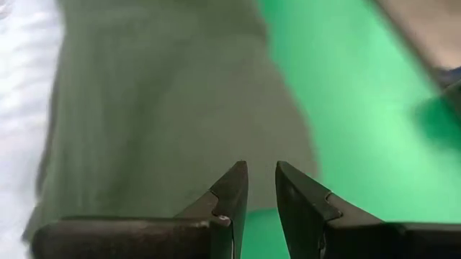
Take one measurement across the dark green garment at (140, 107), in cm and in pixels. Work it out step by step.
True span: about 19.7 cm
Endpoints: (51, 119), (285, 88)
Span in pixels = sqrt((285 - 51)^2 + (119 - 88)^2) = 236 px
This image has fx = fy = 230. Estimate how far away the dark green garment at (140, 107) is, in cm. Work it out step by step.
Distance from the camera = focal length * true span / span in pixels = 230 * 19.7 / 236 = 19.2 cm
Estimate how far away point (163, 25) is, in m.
0.215
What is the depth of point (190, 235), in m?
0.035
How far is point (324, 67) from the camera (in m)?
0.248
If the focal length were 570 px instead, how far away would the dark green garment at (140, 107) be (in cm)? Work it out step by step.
Distance from the camera = focal length * true span / span in pixels = 570 * 19.7 / 236 = 47.6 cm
